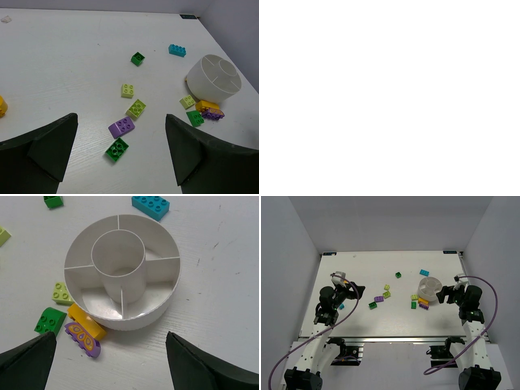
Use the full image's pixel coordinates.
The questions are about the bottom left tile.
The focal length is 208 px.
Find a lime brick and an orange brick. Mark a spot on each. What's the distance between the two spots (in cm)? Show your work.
Lime brick: at (62, 293), depth ≈ 33.6 cm
Orange brick: at (86, 322), depth ≈ 30.9 cm
Offset in the image plane ≈ 6.2 cm
Depth offset = 33.6 − 30.9 = 2.7 cm
Distance = √(offset in the image plane² + depth offset²) = √(6.2² + 2.7²) = 6.8 cm
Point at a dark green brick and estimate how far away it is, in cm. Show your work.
Position in the image: (50, 321)
Edge pixels: (40, 317), (61, 326)
Apparent size = √((61 − 40)² + (326 − 317)²) = 23 px
True size ≈ 3.6 cm
Depth = focal length × true size / apparent size = 208 × 3.6 / 23 = 32.6 cm
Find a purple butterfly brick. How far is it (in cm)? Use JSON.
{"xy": [83, 339], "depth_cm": 30.2}
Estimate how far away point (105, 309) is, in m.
0.31
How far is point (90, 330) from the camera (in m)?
0.30
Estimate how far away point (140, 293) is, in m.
0.29
